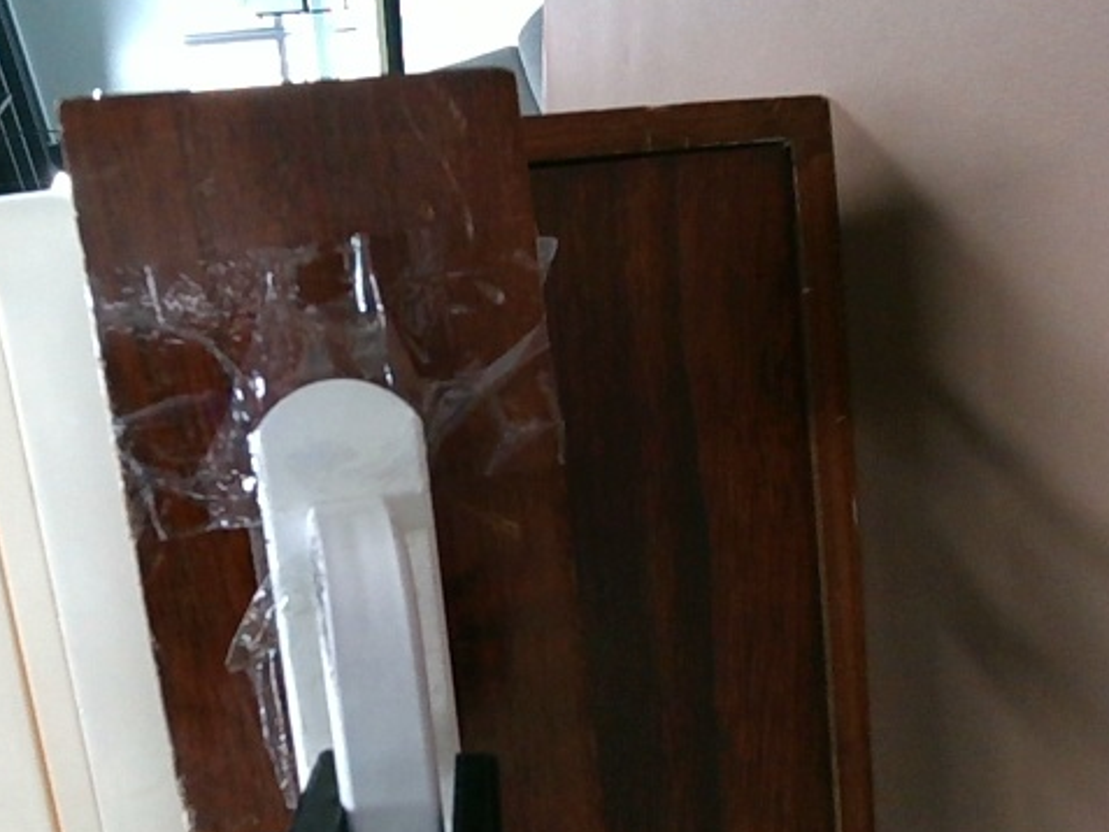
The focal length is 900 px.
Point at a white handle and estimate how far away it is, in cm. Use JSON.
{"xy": [366, 637], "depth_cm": 13.8}
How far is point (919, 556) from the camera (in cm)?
26.2
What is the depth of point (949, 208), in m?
0.22
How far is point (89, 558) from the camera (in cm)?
25.4
